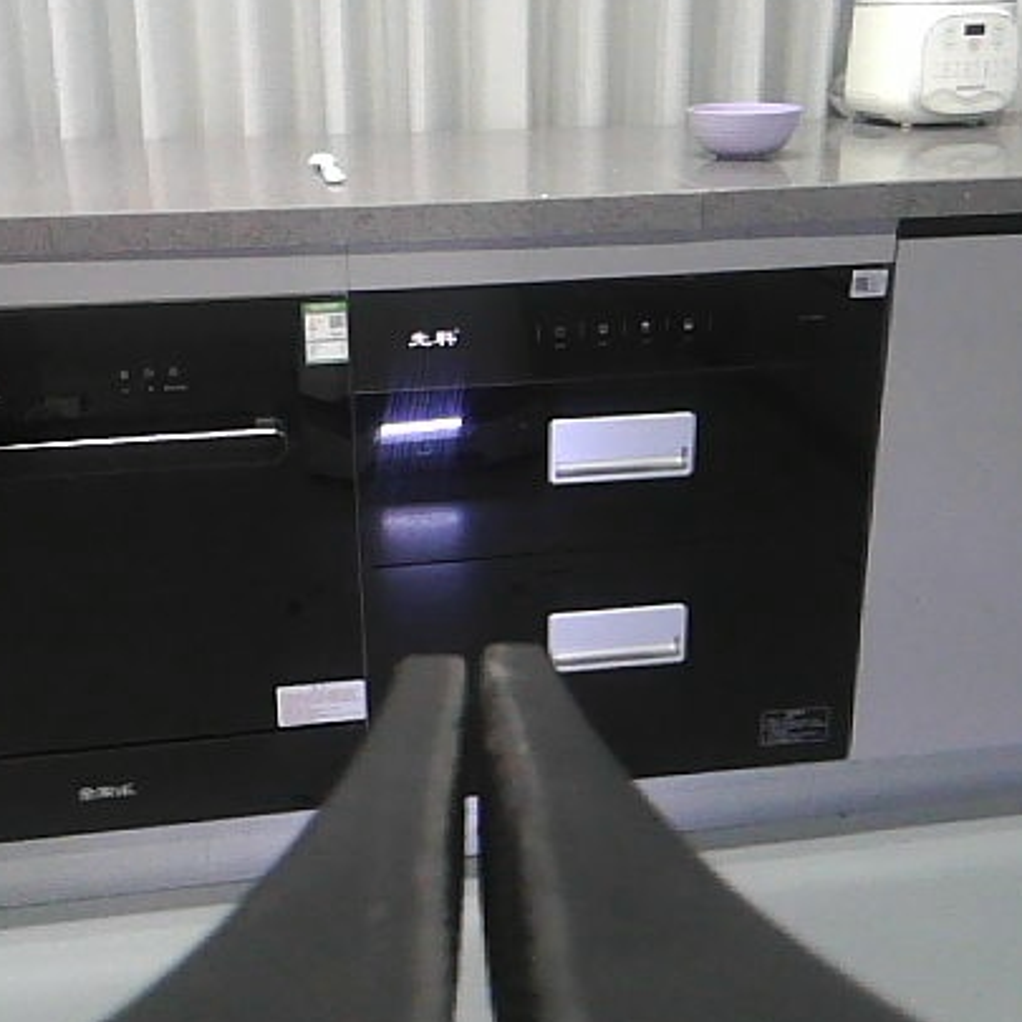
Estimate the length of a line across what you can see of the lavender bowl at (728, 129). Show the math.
Actual span ≈ 11.3 cm
Opposite edges: (692, 129), (793, 129)
Span in the image = 793 - 692 = 101 px
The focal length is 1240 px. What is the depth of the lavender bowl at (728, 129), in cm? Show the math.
Distance = focal length × actual span / span in the image = 1240 × 11.3 / 101 = 138.7 cm
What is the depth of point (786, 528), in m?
1.417
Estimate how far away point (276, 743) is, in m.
1.408
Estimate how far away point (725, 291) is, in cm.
131.0
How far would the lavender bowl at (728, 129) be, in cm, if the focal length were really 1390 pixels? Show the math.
Distance = focal length × actual span / span in the image = 1390 × 11.3 / 101 = 155.5 cm
